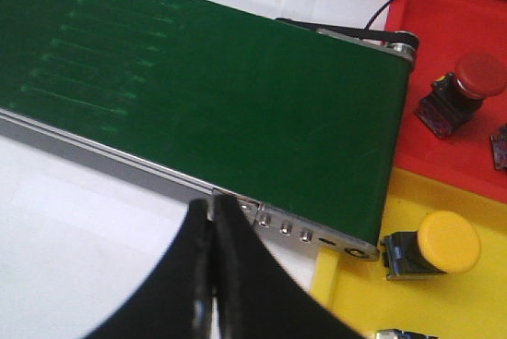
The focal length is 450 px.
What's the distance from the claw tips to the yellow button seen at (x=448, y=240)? roughly 22.1 cm
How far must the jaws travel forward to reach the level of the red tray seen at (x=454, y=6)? roughly 36.3 cm
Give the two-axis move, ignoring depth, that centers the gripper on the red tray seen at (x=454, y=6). right by 24.6 cm, up by 0.7 cm
